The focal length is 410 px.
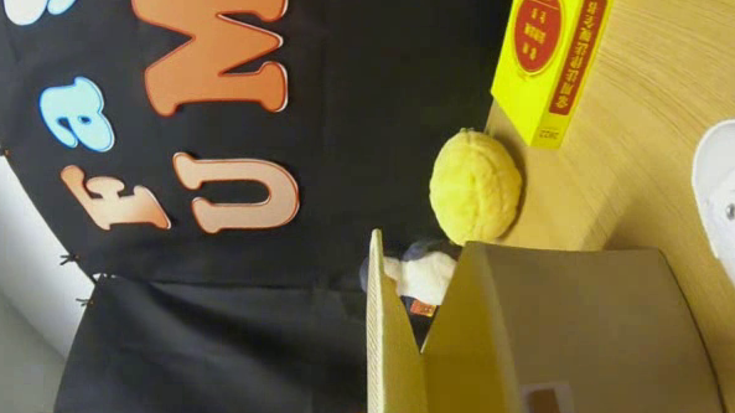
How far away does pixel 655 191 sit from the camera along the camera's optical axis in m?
0.233

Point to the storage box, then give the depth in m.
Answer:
(598, 372), 0.150 m

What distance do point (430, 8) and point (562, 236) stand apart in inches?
17.59

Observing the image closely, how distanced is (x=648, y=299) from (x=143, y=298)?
4.325 feet

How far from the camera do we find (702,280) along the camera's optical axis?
17.7cm

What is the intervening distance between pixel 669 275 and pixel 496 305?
132 mm

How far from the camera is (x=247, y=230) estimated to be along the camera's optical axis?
982 millimetres

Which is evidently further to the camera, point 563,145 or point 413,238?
point 413,238

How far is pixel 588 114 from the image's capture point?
0.322 metres

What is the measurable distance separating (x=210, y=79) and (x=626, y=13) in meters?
0.663

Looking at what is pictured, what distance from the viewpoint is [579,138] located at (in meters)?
0.337

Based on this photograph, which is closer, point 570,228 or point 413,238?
point 570,228

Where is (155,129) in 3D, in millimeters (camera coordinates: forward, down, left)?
(767, -198, 445)

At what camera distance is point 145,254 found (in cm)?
109.6

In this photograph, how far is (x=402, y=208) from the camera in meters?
0.890

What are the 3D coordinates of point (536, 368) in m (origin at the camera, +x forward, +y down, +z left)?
(0.154, 0.080, -0.075)

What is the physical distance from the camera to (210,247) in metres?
1.044

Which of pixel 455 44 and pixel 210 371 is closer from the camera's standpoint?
pixel 455 44

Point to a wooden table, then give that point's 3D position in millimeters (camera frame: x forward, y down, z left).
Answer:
(683, 61), at (194, -121, -208)
